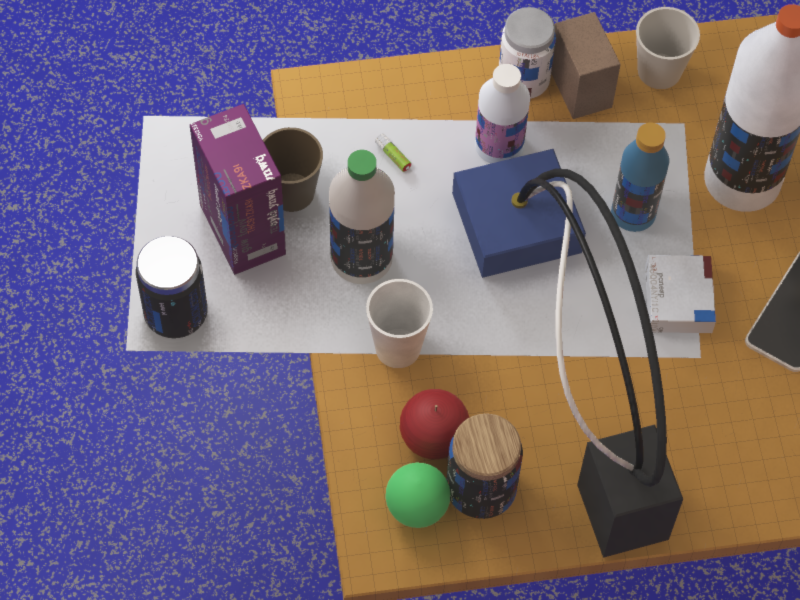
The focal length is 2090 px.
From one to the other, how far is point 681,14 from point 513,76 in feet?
0.815

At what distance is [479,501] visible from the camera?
2.121 m

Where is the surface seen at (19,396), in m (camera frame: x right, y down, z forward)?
(-0.548, 0.139, 3.003)

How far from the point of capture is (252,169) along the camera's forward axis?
7.103ft

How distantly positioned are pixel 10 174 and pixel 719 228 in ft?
4.183

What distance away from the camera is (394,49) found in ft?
10.825

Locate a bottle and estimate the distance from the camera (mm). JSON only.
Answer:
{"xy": [361, 220], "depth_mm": 2173}

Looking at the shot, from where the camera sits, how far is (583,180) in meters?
2.138

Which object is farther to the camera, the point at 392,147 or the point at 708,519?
the point at 392,147

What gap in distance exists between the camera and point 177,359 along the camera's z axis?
119.52 inches

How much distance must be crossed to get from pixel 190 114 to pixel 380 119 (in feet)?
2.936

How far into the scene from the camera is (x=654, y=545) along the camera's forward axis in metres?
2.157

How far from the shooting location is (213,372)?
9.931 feet

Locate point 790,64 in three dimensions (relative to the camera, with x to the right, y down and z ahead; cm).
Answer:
(39.7, -24.0, 212.2)

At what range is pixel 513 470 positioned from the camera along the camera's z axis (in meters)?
2.090

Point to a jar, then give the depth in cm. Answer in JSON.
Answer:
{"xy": [529, 47], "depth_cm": 232.1}

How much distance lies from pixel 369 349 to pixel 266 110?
1.058 metres

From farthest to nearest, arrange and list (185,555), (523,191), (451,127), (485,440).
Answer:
(185,555) → (451,127) → (523,191) → (485,440)

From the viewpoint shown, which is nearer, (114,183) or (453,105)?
(453,105)
